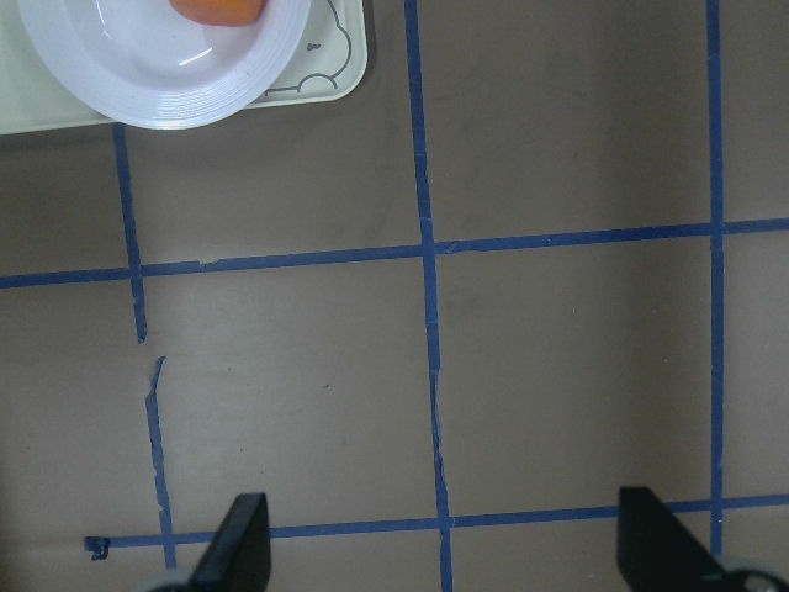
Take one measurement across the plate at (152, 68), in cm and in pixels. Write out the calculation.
Physical span ≈ 18.6 cm
Edge pixels: (46, 64), (286, 64)
Apparent span = 286 - 46 = 240 px
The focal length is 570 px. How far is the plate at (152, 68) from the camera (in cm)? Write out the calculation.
Depth = focal length * physical span / apparent span = 570 * 18.6 / 240 = 44.2 cm
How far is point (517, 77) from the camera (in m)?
0.458
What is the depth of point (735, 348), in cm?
48.3
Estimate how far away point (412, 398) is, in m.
0.492
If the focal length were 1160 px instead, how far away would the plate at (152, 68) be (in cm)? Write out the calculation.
Depth = focal length * physical span / apparent span = 1160 * 18.6 / 240 = 89.9 cm
